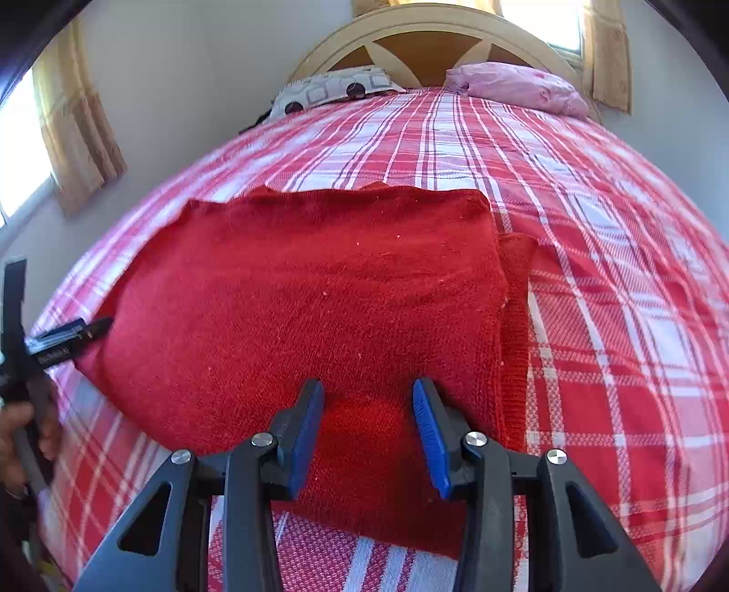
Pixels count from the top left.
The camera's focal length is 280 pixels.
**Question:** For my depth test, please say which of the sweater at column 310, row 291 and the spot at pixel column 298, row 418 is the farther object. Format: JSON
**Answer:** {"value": "sweater at column 310, row 291"}

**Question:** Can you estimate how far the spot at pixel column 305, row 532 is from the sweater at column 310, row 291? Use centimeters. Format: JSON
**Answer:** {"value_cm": 12.8}

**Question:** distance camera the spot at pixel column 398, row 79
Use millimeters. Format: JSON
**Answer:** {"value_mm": 1093}

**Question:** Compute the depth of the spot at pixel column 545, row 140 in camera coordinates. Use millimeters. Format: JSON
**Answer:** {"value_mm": 391}

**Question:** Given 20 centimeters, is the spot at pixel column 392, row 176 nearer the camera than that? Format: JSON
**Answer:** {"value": false}

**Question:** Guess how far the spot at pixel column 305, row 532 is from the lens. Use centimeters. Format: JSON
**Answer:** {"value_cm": 9.0}

